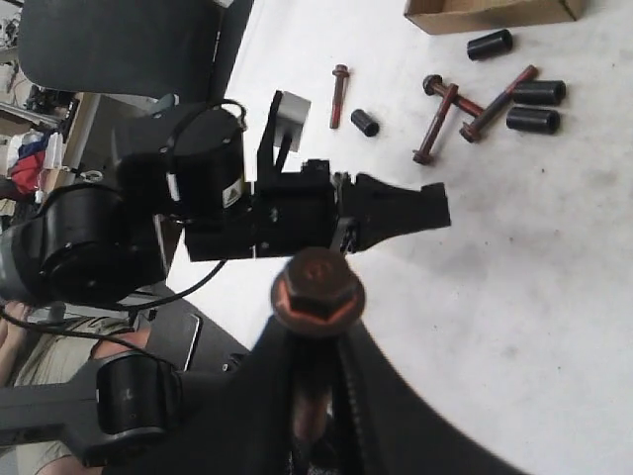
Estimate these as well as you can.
Please verify whether the lens is less than 10 in from the spot at 373,46.
(A) Yes
(B) No
=> B
camera to the spot at 263,252 distance pls
(A) 13 in
(B) 104 in
(C) 52 in
(D) 26 in
=> A
Please give distance of the spot at 254,420 from the spot at 362,36.
(A) 13 in
(B) 22 in
(C) 37 in
=> B
How far from the spot at 544,135 is the spot at 196,145?
(A) 10 in
(B) 43 in
(C) 27 in
(D) 17 in
=> A
How much distance lies between the spot at 275,251 and the spot at 373,46, point to point?
(A) 7 in
(B) 13 in
=> B
Tell me how far into the scene the spot at 544,135 sits, measured from the camera.
(A) 15 in
(B) 10 in
=> A
camera to the spot at 196,145 distance pls
(A) 8 in
(B) 11 in
(C) 5 in
(D) 15 in
=> B
How far does the spot at 362,36 lie from the point of view of this shot?
(A) 44 in
(B) 22 in
(C) 11 in
=> B
